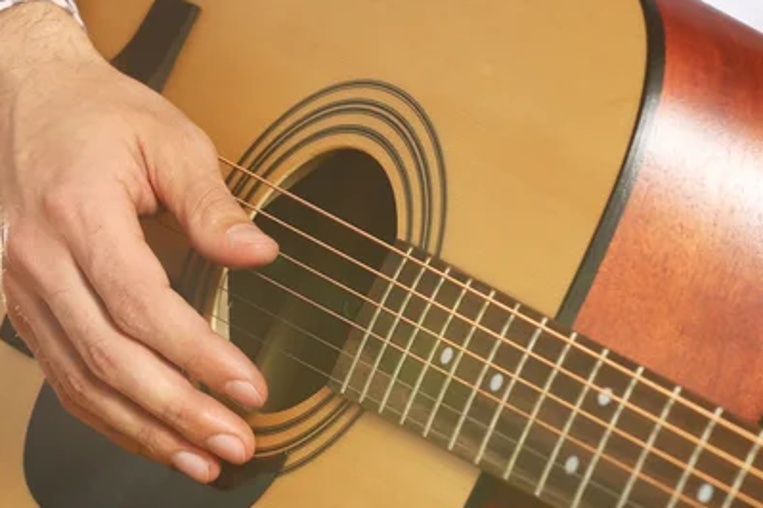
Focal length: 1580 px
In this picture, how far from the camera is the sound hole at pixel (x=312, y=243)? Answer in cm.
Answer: Roughly 57.5 centimeters from the viewpoint.
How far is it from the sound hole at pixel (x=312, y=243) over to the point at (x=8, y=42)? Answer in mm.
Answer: Somewhere around 139 millimeters.
